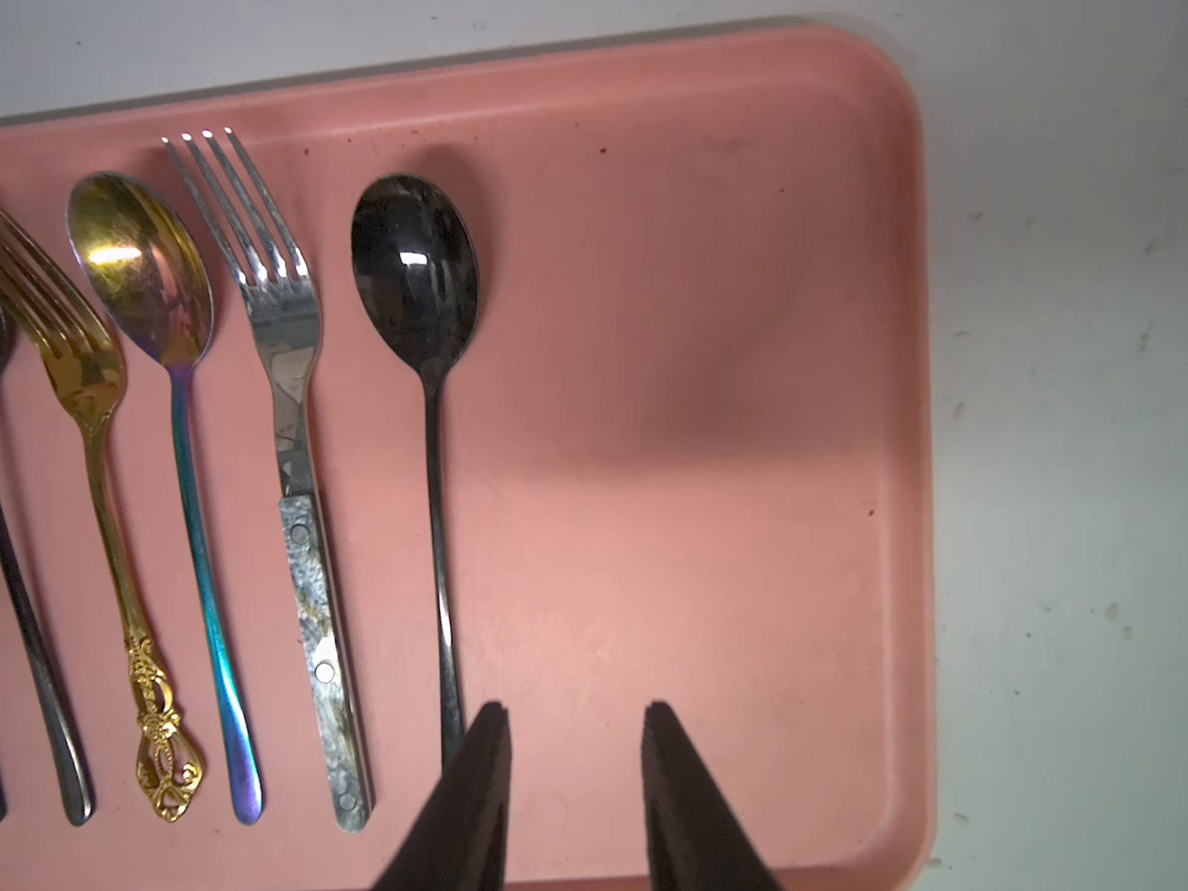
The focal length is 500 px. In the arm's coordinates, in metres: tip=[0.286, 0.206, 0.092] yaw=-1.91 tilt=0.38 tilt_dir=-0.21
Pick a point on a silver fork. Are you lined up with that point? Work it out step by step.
Silver fork: pixel (280, 296)
Spot straight below the gripper: (587, 576)
Gap right in the picture ≈ -0.106 m
Gap up in the picture ≈ 0.089 m
Picture right, in the arm's axes = (cos(yaw), sin(yaw)) = (cos(-1.91), sin(-1.91)) = (-0.333, -0.943)
Picture up, in the arm's axes = (-sin(yaw), cos(yaw)) = (0.943, -0.333)
Move = gap right * picture right + gap up * picture up = -0.106 * (-0.333, -0.943) + 0.089 * (0.943, -0.333) = (0.119, 0.070) m
Goal = tip + move = (0.286, 0.206) + (0.119, 0.070) = (0.405, 0.276) m
Length of the move = sqrt(0.119^2 + 0.070^2) = 0.138 m
Lined up (within 0.02 m)? 0.138 >= 0.02, so no
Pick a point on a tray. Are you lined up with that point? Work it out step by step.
Tray: pixel (687, 408)
Spot straight below the gripper: (587, 576)
Gap right in the picture ≈ 0.034 m
Gap up in the picture ≈ 0.055 m
Picture right, in the arm's axes = (cos(yaw), sin(yaw)) = (cos(-1.91), sin(-1.91)) = (-0.333, -0.943)
Picture up, in the arm's axes = (-sin(yaw), cos(yaw)) = (0.943, -0.333)
Move = gap right * picture right + gap up * picture up = 0.034 * (-0.333, -0.943) + 0.055 * (0.943, -0.333) = (0.041, -0.050) m
Goal = tip + move = (0.286, 0.206) + (0.041, -0.050) = (0.327, 0.156) m
Length of the move = sqrt(0.041^2 + (-0.050)^2) = 0.065 m
Lined up (within 0.02 m)? 0.065 >= 0.02, so no
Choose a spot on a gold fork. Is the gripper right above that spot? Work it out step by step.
Gold fork: pixel (56, 315)
Spot straight below the gripper: (587, 576)
Gap right in the picture ≈ -0.182 m
Gap up in the picture ≈ 0.082 m
Picture right, in the arm's axes = (cos(yaw), sin(yaw)) = (cos(-1.91), sin(-1.91)) = (-0.333, -0.943)
Picture up, in the arm's axes = (-sin(yaw), cos(yaw)) = (0.943, -0.333)
Move = gap right * picture right + gap up * picture up = -0.182 * (-0.333, -0.943) + 0.082 * (0.943, -0.333) = (0.138, 0.144) m
Goal = tip + move = (0.286, 0.206) + (0.138, 0.144) = (0.424, 0.350) m
Length of the move = sqrt(0.138^2 + 0.144^2) = 0.199 m
Lined up (within 0.02 m)? 0.199 >= 0.02, so no
